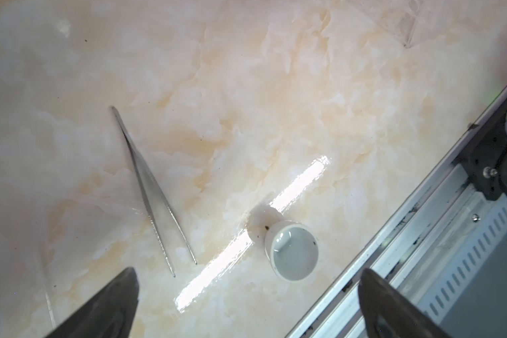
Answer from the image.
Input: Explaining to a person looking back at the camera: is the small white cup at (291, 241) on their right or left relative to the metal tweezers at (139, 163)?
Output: left
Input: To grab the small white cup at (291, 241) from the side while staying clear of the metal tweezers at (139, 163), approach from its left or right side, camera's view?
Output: right
